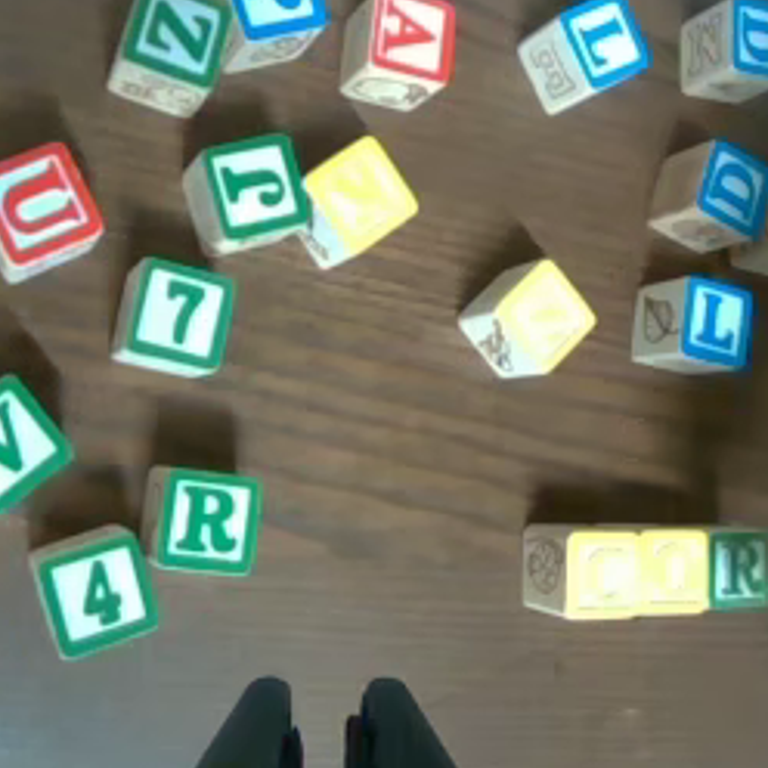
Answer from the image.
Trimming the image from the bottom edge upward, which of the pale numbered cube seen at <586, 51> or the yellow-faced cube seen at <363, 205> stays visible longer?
the pale numbered cube

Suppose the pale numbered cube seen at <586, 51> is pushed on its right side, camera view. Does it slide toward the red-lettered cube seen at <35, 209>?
yes

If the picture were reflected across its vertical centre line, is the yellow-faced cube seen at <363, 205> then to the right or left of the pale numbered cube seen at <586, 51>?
right

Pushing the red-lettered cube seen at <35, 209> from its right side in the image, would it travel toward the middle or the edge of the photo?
the edge

